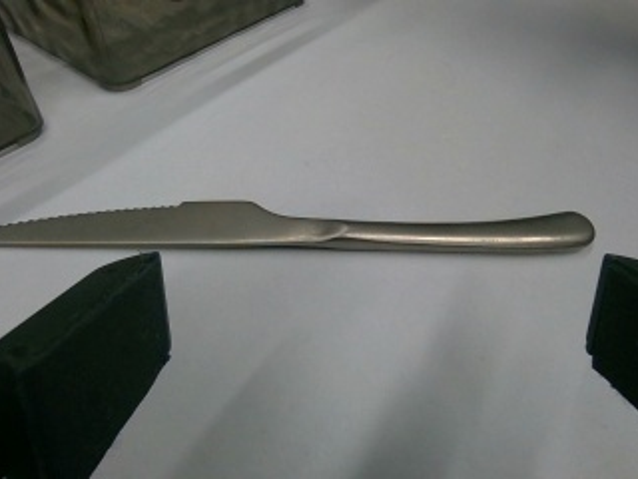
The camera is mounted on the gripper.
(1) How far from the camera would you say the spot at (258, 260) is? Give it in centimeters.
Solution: 15
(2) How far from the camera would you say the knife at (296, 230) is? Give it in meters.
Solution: 0.16
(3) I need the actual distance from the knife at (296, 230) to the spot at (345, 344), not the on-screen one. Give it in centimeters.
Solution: 5
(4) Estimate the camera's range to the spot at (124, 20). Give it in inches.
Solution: 7
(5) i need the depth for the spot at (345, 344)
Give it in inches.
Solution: 5
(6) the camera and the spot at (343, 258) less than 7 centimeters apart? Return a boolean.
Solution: false
